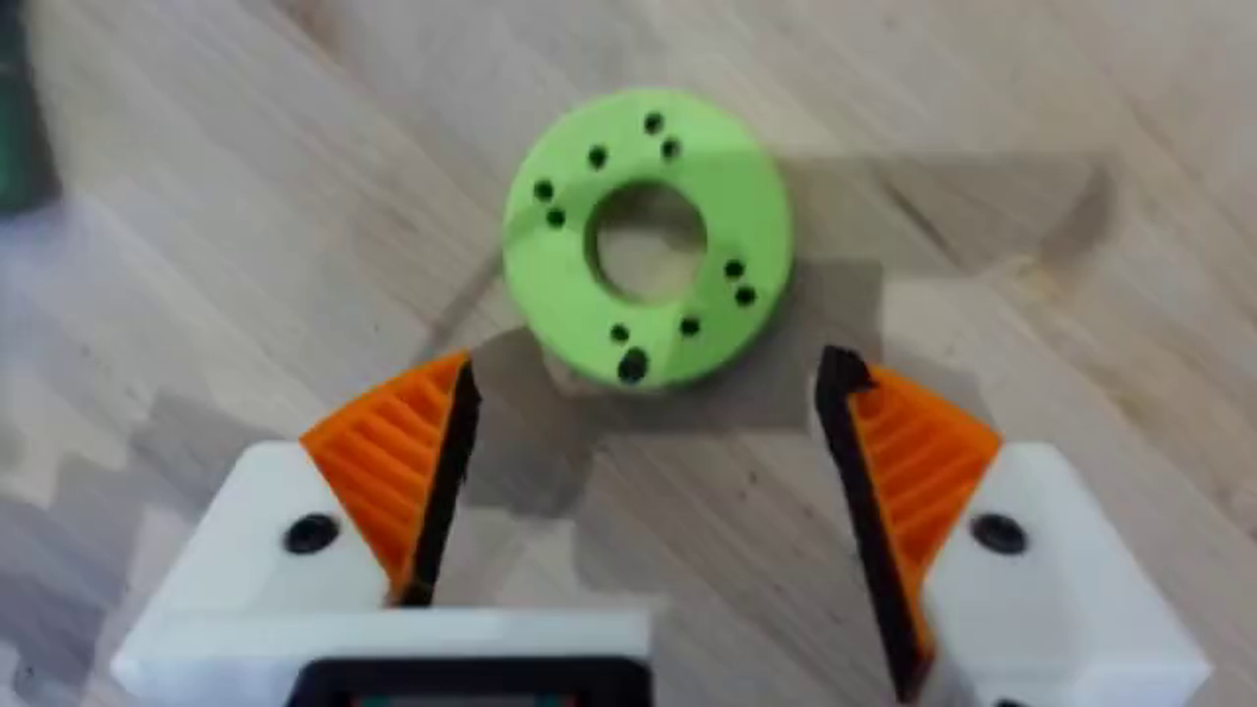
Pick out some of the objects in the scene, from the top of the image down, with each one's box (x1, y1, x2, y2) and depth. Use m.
- dark green object: [0, 0, 59, 216]; 0.241 m
- green ring: [503, 90, 793, 389]; 0.213 m

